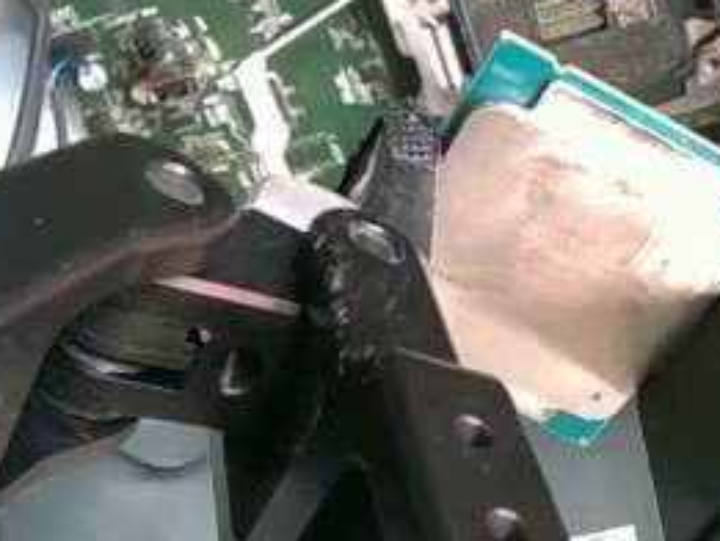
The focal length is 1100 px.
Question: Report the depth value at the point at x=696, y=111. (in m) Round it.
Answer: 0.31 meters.

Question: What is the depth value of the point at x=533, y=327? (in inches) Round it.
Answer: 6 inches.

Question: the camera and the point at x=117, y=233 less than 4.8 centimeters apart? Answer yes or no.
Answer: No.

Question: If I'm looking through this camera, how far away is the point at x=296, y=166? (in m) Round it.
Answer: 0.33 meters.

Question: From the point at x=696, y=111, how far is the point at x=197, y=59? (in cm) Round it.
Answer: 14 centimeters.

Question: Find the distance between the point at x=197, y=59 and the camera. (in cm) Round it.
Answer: 32 centimeters.

